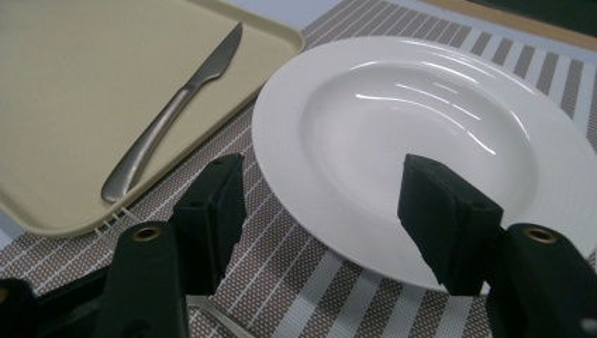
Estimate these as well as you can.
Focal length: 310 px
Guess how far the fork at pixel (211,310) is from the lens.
15.5cm
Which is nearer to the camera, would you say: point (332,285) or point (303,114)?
point (332,285)
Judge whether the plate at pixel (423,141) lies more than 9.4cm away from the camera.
yes
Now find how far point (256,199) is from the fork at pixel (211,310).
7.0cm
